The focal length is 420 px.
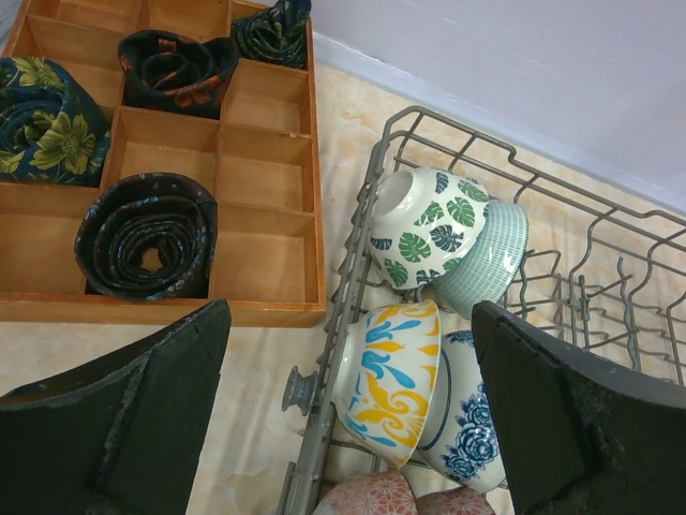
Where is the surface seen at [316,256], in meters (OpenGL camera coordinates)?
(-0.026, 0.001, -0.347)

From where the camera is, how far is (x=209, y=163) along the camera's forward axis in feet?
1.304

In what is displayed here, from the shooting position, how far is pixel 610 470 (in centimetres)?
6.6

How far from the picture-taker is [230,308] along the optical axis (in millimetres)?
305

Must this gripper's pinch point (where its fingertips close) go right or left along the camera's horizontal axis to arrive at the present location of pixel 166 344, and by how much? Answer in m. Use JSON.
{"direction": "left", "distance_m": 0.047}

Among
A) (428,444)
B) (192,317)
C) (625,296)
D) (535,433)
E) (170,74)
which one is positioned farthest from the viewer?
(625,296)

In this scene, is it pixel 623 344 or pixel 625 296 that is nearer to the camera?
pixel 623 344

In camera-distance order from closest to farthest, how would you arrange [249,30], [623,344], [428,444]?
[428,444] → [249,30] → [623,344]

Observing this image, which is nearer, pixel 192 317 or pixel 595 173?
pixel 192 317

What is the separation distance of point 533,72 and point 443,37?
0.394 ft

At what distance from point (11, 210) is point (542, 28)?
21.40 inches

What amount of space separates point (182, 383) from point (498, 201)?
12.15 inches

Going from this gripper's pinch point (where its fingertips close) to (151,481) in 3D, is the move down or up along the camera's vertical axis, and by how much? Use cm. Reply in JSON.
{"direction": "down", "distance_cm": 3.3}

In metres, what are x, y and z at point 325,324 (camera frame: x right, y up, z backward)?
(-0.020, -0.058, -0.371)

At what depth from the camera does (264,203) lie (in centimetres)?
39.9

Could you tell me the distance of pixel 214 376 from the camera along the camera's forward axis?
0.138 m

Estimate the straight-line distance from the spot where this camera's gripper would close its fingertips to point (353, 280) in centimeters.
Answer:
15.0

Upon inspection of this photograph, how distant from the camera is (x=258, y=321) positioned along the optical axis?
0.338 m

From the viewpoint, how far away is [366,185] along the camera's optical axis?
38.4cm

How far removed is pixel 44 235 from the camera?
1.074 feet

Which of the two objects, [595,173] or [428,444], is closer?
[428,444]

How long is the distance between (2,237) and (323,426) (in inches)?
11.16

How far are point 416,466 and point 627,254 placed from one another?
1.321 ft

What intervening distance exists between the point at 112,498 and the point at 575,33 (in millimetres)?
564

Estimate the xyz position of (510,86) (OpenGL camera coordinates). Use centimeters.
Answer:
(20.7, 21.9, -52.9)

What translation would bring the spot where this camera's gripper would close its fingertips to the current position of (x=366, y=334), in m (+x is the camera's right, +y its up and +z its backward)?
(0.010, -0.030, -0.123)

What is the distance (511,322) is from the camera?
116 mm
